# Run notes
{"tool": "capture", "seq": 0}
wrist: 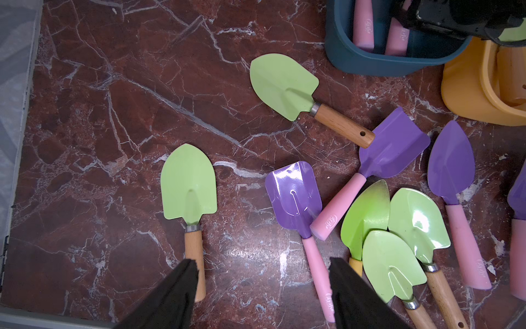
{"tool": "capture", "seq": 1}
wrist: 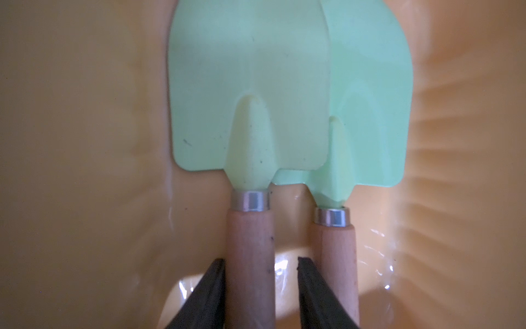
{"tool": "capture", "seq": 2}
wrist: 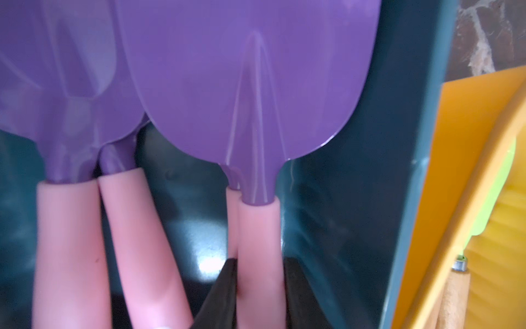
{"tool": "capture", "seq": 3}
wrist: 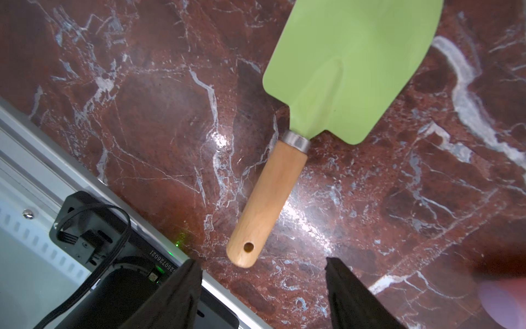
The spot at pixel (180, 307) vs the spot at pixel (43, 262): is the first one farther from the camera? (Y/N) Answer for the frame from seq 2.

Y

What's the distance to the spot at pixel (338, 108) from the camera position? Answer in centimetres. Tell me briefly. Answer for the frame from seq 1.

Looks like 9.5 cm.

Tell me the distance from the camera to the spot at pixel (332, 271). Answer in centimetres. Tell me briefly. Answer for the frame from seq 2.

It's 8.8 cm away.

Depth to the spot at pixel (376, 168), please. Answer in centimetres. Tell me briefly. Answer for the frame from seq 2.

Looks like 6.3 cm.

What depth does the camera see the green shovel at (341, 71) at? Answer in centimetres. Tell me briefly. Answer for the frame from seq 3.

Roughly 10.8 cm from the viewpoint.

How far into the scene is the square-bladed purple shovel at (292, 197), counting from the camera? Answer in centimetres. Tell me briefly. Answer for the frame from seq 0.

Roughly 25.0 cm.

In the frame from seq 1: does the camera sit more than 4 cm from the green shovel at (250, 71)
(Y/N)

Y

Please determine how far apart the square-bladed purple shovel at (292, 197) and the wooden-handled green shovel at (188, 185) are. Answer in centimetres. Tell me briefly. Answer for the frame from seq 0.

The distance is about 14.5 cm.

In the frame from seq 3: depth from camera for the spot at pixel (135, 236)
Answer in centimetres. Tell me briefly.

Estimated at 17.0 cm.

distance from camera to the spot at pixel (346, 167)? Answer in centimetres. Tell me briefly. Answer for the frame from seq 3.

Close to 12.8 cm.

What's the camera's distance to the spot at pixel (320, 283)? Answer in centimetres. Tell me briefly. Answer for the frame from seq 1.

That's 7.5 cm.

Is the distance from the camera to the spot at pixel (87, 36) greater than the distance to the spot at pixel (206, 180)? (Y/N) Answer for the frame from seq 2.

N

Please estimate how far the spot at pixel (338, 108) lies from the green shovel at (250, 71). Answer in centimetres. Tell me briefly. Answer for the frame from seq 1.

I get 4.8 cm.

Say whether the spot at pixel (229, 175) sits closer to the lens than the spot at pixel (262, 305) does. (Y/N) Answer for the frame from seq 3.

Y

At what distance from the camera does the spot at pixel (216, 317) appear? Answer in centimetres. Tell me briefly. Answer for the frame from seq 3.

I'd estimate 18.2 cm.

